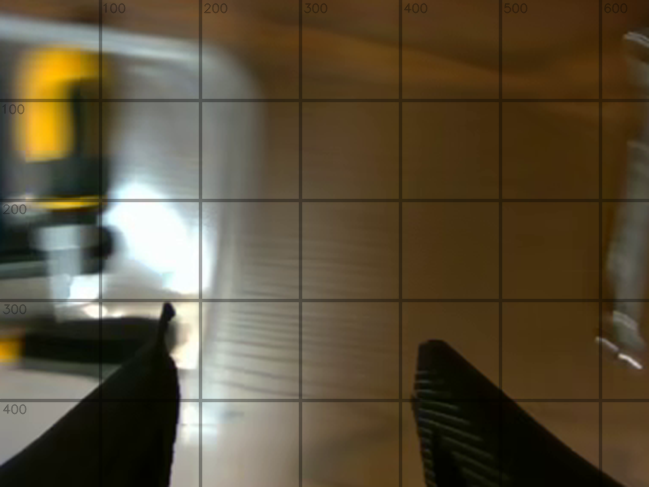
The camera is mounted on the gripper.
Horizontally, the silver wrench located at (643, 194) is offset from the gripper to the right.
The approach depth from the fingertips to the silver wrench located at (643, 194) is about 6.7 inches.
